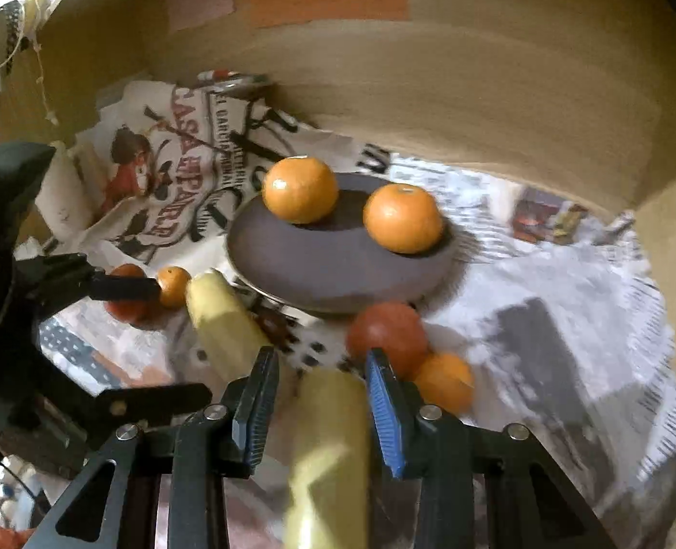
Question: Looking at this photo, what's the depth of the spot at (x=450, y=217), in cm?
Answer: Around 30.6 centimetres.

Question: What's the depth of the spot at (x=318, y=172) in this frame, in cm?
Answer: I'd estimate 24.4 centimetres.

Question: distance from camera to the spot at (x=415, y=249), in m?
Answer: I'd say 0.229 metres.

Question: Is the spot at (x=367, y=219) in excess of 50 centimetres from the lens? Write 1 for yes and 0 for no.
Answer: 0

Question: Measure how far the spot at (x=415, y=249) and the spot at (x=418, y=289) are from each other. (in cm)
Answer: The distance is about 4.3 centimetres.

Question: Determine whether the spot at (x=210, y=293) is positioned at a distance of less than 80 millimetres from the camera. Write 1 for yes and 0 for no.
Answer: 0

